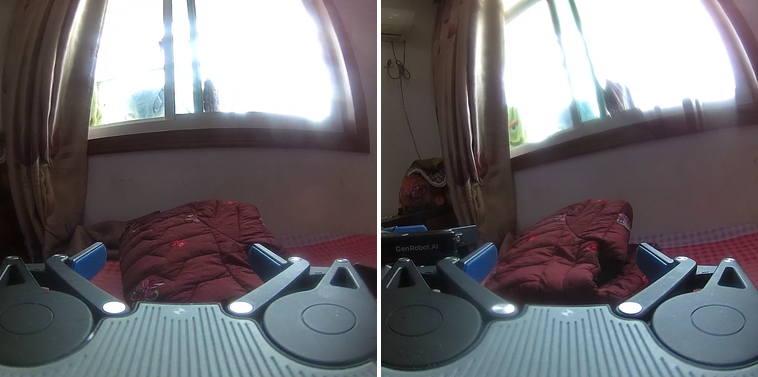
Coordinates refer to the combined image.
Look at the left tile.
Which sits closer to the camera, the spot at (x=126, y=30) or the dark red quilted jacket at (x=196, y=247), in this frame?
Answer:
dark red quilted jacket at (x=196, y=247)
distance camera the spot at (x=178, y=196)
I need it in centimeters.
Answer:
77.4
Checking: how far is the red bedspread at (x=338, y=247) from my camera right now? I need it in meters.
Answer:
0.634
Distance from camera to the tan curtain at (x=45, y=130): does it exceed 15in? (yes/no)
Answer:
yes
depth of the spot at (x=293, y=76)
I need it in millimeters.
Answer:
727
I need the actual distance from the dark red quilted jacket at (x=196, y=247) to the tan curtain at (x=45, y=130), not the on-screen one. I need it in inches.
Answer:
25.7
